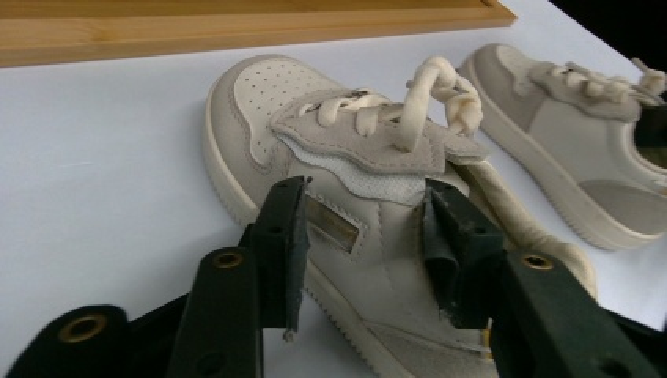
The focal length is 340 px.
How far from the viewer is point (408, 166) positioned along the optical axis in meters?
0.084

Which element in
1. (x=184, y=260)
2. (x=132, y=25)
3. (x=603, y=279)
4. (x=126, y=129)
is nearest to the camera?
(x=184, y=260)

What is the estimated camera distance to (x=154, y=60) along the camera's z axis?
17.8 cm

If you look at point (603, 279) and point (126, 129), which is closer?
point (126, 129)

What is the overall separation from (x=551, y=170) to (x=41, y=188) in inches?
10.38

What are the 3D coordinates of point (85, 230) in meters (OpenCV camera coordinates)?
(-0.089, 0.015, 0.122)

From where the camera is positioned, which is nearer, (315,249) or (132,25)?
(315,249)

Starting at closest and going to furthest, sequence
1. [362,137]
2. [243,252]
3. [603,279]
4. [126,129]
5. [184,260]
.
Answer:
1. [243,252]
2. [362,137]
3. [184,260]
4. [126,129]
5. [603,279]

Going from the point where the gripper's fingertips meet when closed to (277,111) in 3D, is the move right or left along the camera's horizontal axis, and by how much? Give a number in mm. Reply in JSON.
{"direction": "left", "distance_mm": 29}

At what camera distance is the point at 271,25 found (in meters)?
0.215

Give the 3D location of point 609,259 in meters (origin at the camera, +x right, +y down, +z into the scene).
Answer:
(0.172, 0.044, 0.209)

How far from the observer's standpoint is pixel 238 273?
64 millimetres

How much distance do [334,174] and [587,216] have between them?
193 millimetres

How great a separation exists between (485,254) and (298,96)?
8.4cm

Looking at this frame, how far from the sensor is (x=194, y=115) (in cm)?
16.7

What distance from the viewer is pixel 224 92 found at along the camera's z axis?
0.125 m

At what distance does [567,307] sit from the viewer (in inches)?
2.19

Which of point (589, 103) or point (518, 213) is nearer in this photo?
point (518, 213)

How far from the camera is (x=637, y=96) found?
0.196m

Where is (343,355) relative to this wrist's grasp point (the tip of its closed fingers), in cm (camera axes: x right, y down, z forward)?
(-0.6, 5.6, 1.4)

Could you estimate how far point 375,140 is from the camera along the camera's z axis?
9.1 cm

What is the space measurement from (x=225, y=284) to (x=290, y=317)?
0.86 inches

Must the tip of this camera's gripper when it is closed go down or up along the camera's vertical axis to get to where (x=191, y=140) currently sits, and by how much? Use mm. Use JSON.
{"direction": "up", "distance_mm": 29}

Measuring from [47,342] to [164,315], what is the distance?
0.018 meters

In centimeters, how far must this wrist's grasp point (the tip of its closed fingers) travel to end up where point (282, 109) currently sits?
4.2

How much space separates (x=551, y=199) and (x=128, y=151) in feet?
0.801

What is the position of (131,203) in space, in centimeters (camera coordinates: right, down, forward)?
(-7.9, 0.6, 13.3)
